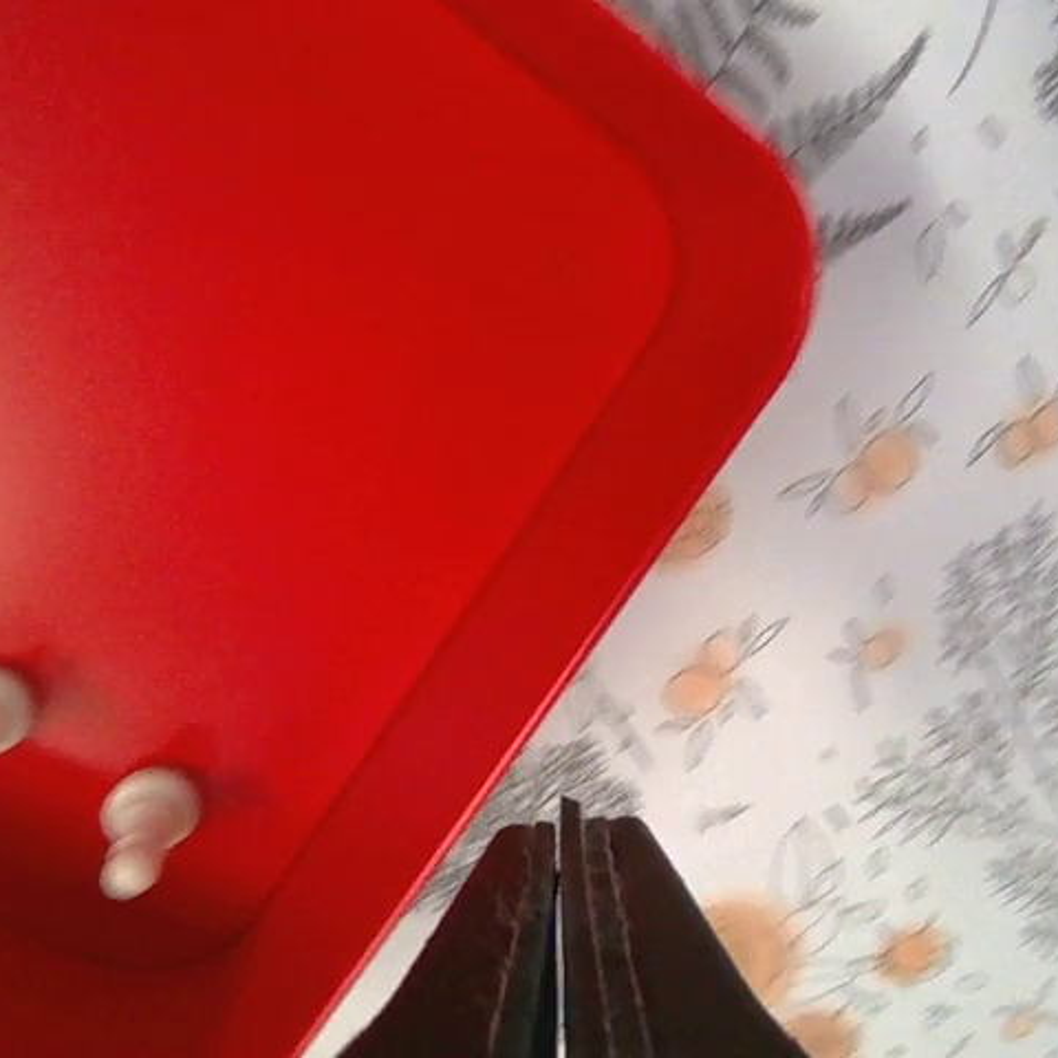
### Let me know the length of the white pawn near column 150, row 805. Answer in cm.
Maybe 2.2 centimetres.

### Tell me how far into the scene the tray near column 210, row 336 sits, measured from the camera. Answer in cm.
Around 15.3 centimetres.

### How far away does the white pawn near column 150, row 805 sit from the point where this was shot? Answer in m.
Looks like 0.171 metres.

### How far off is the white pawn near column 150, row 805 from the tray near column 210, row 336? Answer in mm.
Straight line: 85 millimetres.

